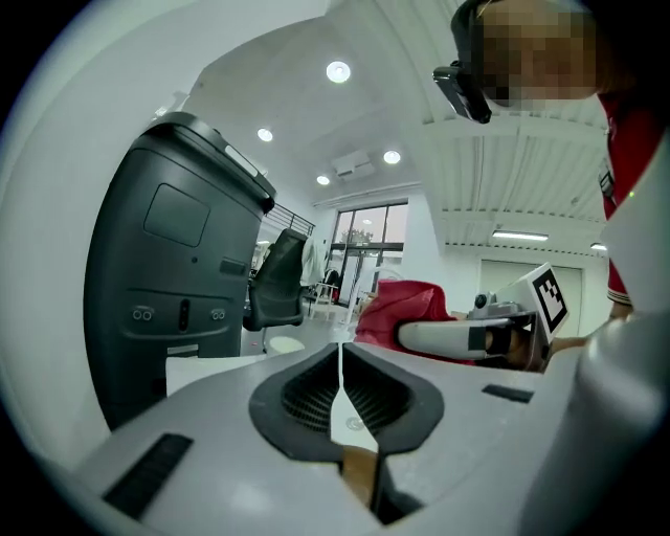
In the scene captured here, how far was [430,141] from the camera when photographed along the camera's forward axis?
133.0 cm

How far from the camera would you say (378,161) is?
14.344ft

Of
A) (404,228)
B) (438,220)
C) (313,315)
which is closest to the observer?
(438,220)

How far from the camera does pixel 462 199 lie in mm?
2235

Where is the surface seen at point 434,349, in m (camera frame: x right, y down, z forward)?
(0.078, 0.066, 0.105)

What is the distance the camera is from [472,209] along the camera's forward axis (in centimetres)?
236.5

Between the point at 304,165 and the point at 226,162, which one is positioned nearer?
the point at 226,162

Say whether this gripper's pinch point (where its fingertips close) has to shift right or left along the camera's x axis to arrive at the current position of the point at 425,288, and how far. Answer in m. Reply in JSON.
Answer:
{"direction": "right", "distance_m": 0.069}

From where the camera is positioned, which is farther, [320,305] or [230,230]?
[320,305]

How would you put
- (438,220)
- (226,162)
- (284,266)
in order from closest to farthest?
(226,162) → (284,266) → (438,220)

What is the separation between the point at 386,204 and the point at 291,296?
5.770 metres

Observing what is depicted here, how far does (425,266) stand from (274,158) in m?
6.242

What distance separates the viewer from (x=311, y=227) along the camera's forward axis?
7.212m

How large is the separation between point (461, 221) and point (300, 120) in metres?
4.667

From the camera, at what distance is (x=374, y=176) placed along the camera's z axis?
5054 millimetres

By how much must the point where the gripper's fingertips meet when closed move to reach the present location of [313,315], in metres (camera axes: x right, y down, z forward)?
(-0.539, 1.110, 3.502)

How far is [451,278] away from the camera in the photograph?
382.9 centimetres

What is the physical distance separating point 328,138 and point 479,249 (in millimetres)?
5353

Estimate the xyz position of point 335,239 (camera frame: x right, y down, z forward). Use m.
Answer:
(-0.026, -1.168, 6.740)

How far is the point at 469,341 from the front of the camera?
0.093 metres

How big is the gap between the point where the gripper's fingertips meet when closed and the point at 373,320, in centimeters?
3.4

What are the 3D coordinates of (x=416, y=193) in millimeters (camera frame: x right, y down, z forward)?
(2831, -2596, 4982)

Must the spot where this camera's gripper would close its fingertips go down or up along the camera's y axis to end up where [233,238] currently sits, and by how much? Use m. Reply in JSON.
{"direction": "up", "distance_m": 0.148}

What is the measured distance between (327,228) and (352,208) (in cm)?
138.8

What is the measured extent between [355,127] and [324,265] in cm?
432.6

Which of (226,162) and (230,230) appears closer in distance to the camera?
(226,162)

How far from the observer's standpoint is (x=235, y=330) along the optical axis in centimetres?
51.8
